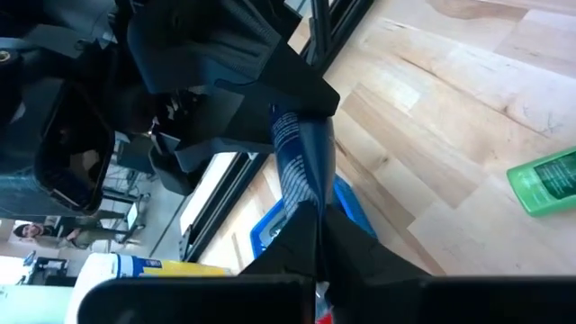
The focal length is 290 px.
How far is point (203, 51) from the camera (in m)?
0.108
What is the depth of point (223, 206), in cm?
56.7
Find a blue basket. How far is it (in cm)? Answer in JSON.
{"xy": [268, 226], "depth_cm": 33.2}
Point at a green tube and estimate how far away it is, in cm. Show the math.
Pixel: (543, 179)
Endpoints: (540, 158), (557, 210)
Apparent size = √((557 − 540)² + (210 − 158)²) = 55 px
Real size ≈ 3.6 cm
Depth = focal length × real size ÷ apparent size = 290 × 3.6 ÷ 55 = 19.0 cm
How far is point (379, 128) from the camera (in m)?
0.354
